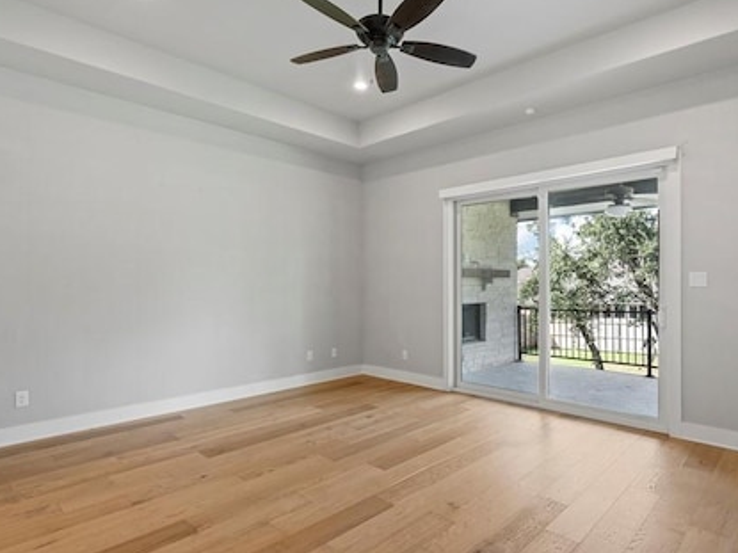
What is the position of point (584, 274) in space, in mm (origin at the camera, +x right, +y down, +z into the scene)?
(2119, -16, 4177)

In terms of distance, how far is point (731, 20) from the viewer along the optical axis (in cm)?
281

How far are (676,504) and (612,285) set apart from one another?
2.12m

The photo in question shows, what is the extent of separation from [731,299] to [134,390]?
5.13 meters

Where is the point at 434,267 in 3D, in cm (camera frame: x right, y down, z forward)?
(84, -11, 540)

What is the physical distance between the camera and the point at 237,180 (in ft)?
16.6

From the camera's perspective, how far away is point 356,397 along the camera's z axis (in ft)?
16.1

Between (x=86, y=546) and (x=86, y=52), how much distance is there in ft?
11.3

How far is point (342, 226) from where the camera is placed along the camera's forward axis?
6073 millimetres

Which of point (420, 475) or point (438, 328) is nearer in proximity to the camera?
point (420, 475)

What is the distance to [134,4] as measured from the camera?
3.35 metres

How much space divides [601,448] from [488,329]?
2030mm

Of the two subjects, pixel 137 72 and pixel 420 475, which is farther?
pixel 137 72

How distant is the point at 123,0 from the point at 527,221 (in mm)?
3893

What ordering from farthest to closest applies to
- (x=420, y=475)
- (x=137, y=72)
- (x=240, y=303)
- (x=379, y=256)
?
(x=379, y=256) > (x=240, y=303) > (x=137, y=72) > (x=420, y=475)

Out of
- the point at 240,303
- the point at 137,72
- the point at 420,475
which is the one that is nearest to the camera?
the point at 420,475

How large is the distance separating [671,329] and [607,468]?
4.54 ft

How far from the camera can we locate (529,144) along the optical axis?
4490 millimetres

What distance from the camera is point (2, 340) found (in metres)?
3.68

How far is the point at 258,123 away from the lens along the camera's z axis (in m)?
4.80

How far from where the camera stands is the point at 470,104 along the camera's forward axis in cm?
435

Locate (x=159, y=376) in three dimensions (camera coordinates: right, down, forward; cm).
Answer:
(-198, 96, 444)
